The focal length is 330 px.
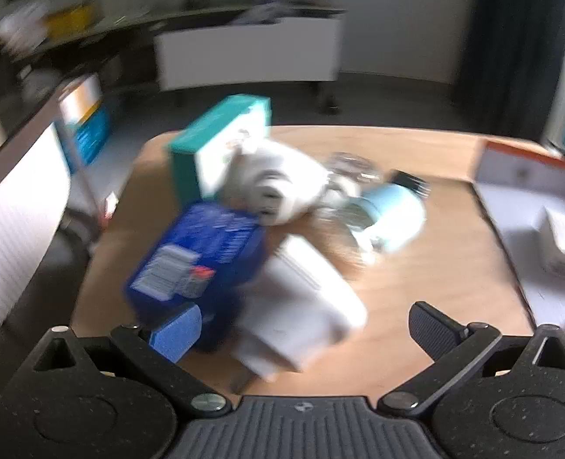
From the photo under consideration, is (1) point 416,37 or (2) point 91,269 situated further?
(1) point 416,37

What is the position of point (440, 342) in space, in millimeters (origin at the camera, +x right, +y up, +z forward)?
(56, -41, 102)

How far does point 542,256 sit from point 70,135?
75.3 centimetres

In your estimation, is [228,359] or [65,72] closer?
[228,359]

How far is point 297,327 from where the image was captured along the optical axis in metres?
0.145

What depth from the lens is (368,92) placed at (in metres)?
1.428

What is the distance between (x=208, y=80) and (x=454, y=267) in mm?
1021

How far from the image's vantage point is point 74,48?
3.201 feet

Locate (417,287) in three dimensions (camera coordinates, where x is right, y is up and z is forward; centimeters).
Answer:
(9.2, -4.0, 20.8)

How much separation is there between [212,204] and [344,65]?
58.81 inches

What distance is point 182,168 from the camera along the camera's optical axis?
0.214 m

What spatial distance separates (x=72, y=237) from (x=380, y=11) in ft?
4.934

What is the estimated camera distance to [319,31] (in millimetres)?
911

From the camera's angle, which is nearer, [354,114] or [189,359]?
[189,359]

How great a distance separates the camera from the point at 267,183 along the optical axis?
209mm

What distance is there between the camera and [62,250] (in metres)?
0.706

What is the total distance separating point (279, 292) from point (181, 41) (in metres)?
1.021

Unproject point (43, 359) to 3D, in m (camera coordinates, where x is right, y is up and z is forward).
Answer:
(-0.070, -0.037, 0.070)

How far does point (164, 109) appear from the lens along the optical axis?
1272 millimetres

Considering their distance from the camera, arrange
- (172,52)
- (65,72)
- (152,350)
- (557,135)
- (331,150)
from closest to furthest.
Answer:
(152,350) → (331,150) → (172,52) → (65,72) → (557,135)

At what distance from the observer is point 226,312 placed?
0.167m

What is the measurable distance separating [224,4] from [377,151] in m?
1.112

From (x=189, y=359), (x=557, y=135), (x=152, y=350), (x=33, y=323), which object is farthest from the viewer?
(x=557, y=135)
